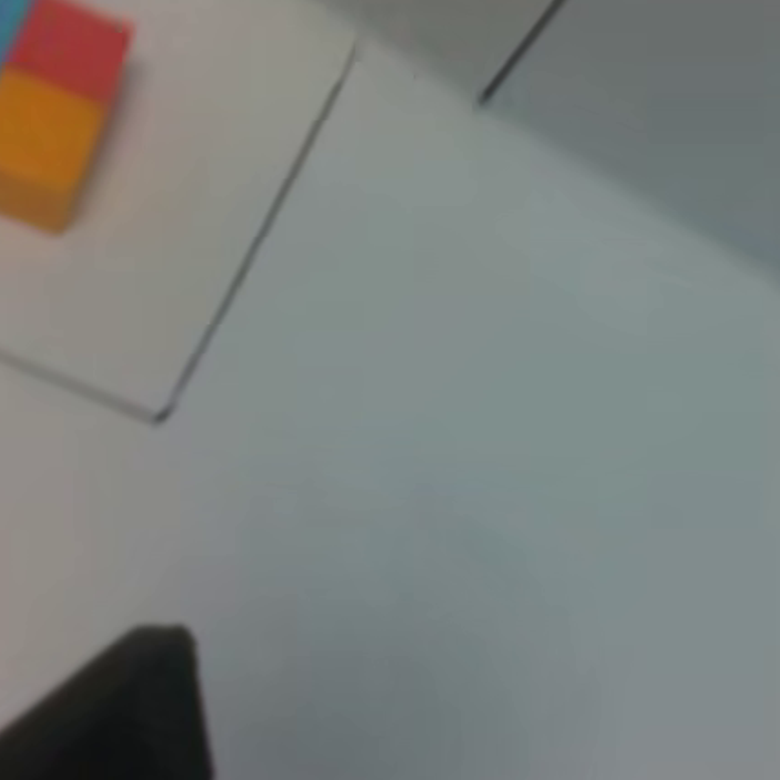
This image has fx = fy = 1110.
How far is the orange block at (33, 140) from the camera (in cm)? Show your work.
True size: about 5.7 cm
Edges: (7, 214), (53, 87)
Size in pixels = sqrt((53 - 7)^2 + (214 - 87)^2) = 135 px
Distance from the camera = focal length * true size / size in pixels = 1110 * 5.7 / 135 = 46.9 cm
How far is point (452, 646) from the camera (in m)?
0.512
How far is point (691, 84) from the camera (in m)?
0.559
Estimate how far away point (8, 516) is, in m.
0.446
